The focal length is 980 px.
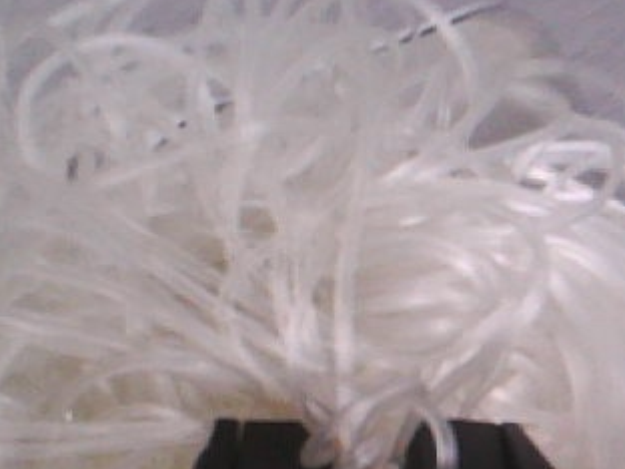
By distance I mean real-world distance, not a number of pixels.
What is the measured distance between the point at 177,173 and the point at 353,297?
49mm

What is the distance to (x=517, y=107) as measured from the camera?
0.341m

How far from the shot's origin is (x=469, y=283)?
0.506 ft

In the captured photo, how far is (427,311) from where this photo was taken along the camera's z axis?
15.1cm

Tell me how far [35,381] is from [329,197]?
0.058 m

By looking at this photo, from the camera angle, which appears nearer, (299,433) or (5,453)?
(299,433)

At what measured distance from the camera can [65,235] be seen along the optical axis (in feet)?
0.564

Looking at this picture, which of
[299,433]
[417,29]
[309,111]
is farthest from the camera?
[417,29]

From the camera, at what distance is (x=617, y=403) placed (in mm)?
165

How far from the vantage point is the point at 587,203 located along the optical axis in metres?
0.172

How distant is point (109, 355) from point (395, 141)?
6.0 cm

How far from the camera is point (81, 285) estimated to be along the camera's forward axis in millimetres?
168

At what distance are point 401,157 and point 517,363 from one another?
4.2 centimetres

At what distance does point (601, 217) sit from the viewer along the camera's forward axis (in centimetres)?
18.4

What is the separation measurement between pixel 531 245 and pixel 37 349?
0.085 metres

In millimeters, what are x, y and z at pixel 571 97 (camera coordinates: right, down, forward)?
(96, -51, 362)

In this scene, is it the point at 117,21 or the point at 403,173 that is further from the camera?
the point at 117,21

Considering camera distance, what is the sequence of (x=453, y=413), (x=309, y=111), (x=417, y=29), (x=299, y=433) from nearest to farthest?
(x=299, y=433) < (x=453, y=413) < (x=309, y=111) < (x=417, y=29)

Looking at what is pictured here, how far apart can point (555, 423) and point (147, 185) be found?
8.5cm

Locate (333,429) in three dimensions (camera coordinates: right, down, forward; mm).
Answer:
(2, 23, 115)

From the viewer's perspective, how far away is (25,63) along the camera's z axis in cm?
32.2

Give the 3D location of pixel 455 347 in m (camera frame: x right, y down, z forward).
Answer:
(0.022, 0.017, 0.150)
